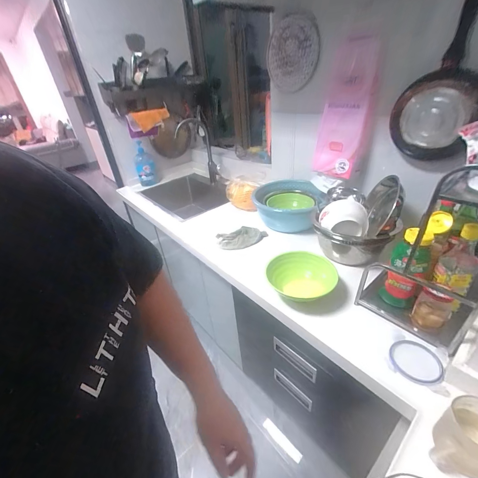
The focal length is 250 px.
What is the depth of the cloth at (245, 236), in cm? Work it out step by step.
Edge pixels: (219, 246), (266, 231)
Actual size ~ 19.7 cm
Apparent size = sqrt((266 - 219)**2 + (246 - 231)**2) = 49 px
Distance from the camera = focal length * actual size / apparent size = 250 * 19.7 / 49 = 100.5 cm
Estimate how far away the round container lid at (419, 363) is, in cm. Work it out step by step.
Edge pixels: (389, 347), (442, 379)
Actual size ~ 13.4 cm
Apparent size = sqrt((442 - 389)**2 + (379 - 347)**2) = 62 px
Distance from the camera = focal length * actual size / apparent size = 250 * 13.4 / 62 = 54.0 cm
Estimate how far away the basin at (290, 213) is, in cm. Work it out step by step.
Edge pixels: (252, 196), (325, 196)
Actual size ~ 31.1 cm
Apparent size = 325 - 252 = 73 px
Distance from the camera = focal length * actual size / apparent size = 250 * 31.1 / 73 = 106.5 cm
